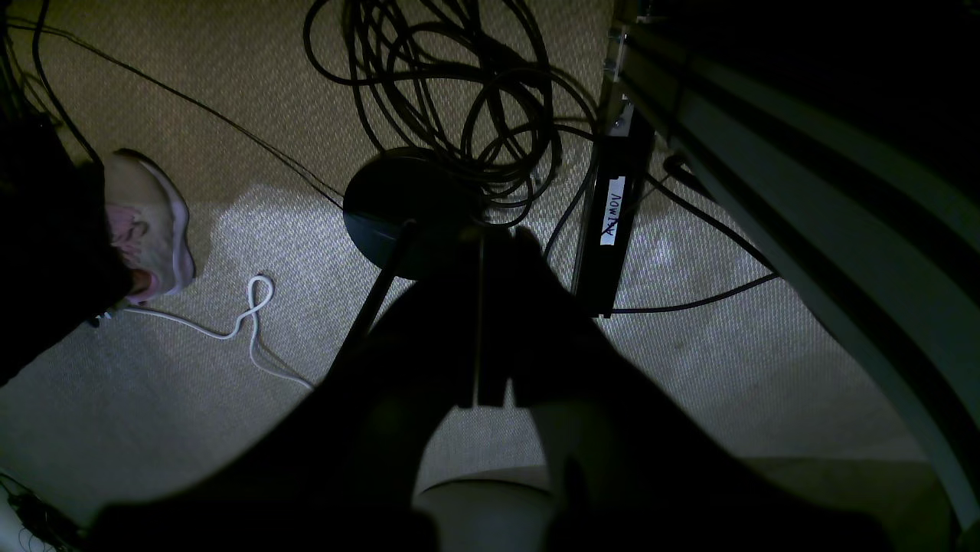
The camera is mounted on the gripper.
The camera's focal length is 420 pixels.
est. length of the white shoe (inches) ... 11.6
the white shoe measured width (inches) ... 6.0
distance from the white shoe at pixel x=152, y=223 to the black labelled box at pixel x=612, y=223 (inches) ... 34.7
